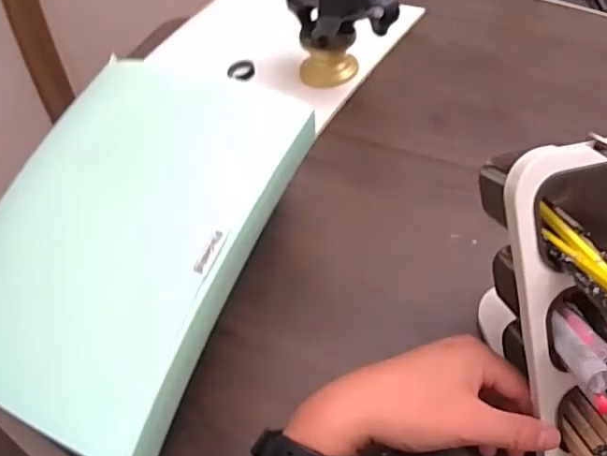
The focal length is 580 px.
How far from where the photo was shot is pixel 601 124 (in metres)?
0.56

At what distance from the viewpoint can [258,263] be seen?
0.50 m

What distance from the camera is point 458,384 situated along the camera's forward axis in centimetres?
30.2

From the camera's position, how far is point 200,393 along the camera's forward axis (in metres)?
0.43

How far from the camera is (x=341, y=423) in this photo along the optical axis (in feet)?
0.99

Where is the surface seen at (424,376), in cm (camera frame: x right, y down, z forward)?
(6.5, 8.1, 30.3)

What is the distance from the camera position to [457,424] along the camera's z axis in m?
0.29

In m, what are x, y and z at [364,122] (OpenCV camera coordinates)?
(0.060, -0.110, 0.597)

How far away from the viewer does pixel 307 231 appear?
0.51 m

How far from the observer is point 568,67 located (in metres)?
0.63

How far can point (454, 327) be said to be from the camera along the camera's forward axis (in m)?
0.44
